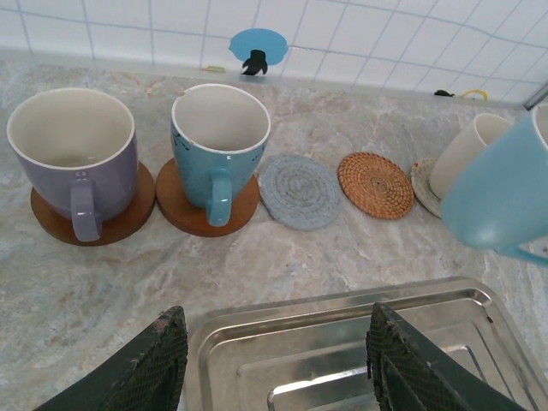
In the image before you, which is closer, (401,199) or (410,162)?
(401,199)

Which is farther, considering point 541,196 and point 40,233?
point 40,233

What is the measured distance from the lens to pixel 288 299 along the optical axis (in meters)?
0.325

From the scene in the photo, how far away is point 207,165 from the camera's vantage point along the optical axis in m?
0.265

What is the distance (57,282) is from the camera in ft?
0.920

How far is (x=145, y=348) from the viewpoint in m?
0.069

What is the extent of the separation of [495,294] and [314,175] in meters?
0.249

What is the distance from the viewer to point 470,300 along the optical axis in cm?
37.8

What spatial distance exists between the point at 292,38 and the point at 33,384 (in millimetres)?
509

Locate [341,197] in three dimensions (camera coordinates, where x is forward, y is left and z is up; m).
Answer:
(0.416, -0.084, 0.012)

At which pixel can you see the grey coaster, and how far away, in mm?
(300,191), 397 mm

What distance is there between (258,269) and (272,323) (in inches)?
2.21

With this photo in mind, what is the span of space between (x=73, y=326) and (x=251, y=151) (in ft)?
0.655

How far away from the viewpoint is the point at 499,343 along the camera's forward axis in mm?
357

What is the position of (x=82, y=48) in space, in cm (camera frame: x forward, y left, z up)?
(45.6, 26.2, 21.8)

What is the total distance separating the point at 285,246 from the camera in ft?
1.172

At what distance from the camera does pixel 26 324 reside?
25.9 cm

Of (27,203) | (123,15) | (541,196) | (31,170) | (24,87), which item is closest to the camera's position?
(541,196)
